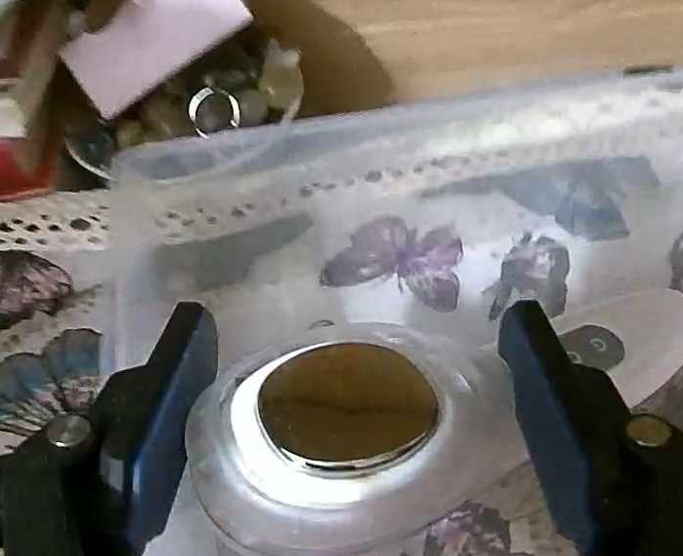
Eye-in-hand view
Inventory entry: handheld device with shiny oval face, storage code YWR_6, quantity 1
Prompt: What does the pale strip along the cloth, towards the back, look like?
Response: Lace with small holes

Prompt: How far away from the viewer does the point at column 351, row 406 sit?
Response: 10.8 cm

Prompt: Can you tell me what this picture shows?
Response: A gripper's two dark jaws are on either side of a pale device with a shiny, mirror-like oval face, above a clear plastic container on a patterned cloth.

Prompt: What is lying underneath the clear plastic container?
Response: A patterned cloth

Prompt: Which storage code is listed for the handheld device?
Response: The storage code listed for the handheld device is YWR_6.

